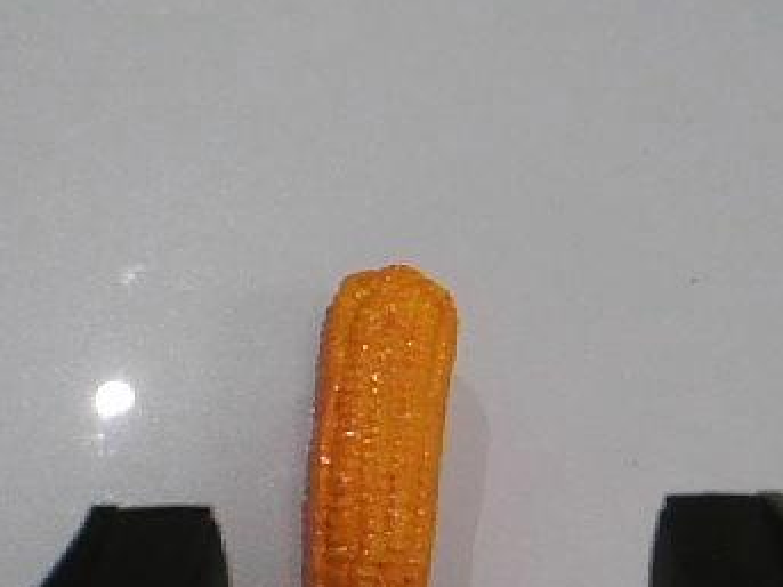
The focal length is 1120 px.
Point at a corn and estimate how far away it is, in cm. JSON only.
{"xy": [386, 352], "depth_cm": 36.2}
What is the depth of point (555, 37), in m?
0.520
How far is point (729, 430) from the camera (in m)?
0.401
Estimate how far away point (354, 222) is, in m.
0.449
